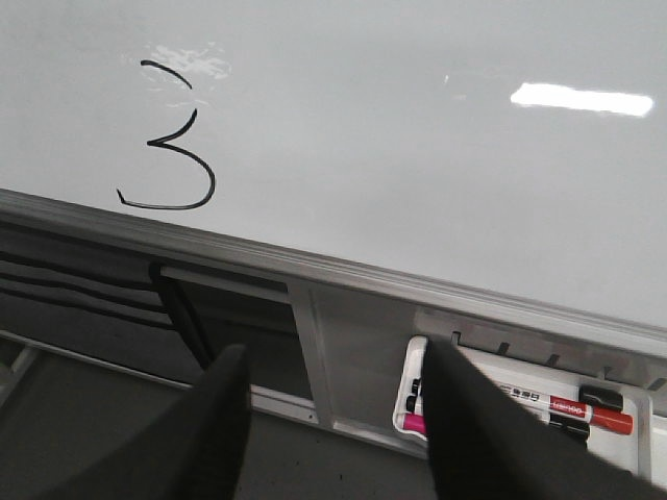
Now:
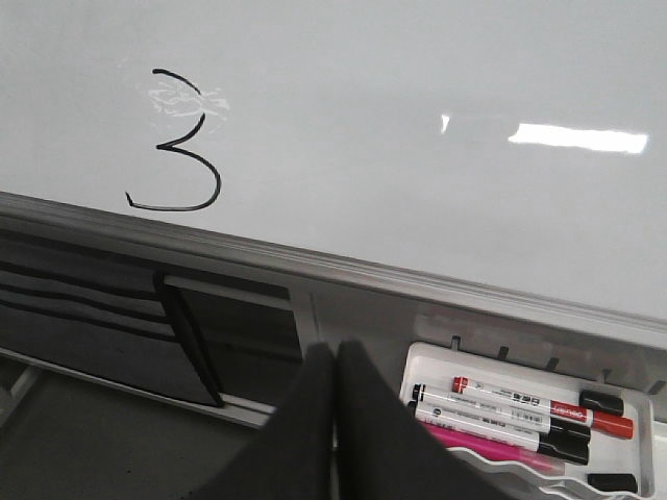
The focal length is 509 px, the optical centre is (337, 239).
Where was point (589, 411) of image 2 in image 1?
[588, 407]
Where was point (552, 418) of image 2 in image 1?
[552, 413]
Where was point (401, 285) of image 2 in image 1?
[401, 289]
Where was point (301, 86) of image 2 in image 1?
[297, 83]
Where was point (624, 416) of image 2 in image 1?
[624, 412]
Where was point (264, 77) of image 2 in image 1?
[257, 72]
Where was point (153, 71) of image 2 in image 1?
[141, 62]
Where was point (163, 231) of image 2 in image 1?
[156, 230]
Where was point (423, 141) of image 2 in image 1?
[425, 142]
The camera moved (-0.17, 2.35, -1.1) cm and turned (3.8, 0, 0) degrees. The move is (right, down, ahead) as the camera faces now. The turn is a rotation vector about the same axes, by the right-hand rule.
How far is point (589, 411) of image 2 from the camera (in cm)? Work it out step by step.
In image 1: (588, 407)
Lens distortion: small
With the camera's turn undone = (588, 407) rotated by (-3.8, 0, 0) degrees = (594, 445)
Shift in y = 445 − 411 = 34 px
Pixels from centre = 445 − 239 = 206 px
Depth = (focal length × move down − pixels from centre × move ahead) ÷ shift = (509 × 2.35 − 206 × (-1.1)) ÷ 34 = (1196.15 − (-226.6)) ÷ 34 = 1422.75 ÷ 34 = 41.8 cm
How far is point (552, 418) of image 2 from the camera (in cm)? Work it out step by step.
In image 1: (552, 413)
Lens distortion: small
With the camera's turn undone = (552, 413) rotated by (-3.8, 0, 0) degrees = (557, 452)
Shift in y = 452 − 418 = 34 px
Pixels from centre = 452 − 239 = 213 px
Depth = (focal length × move down − pixels from centre × move ahead) ÷ shift = (509 × 2.35 − 213 × (-1.1)) ÷ 34 = (1196.15 − (-234.3)) ÷ 34 = 1430.45 ÷ 34 = 42.1 cm
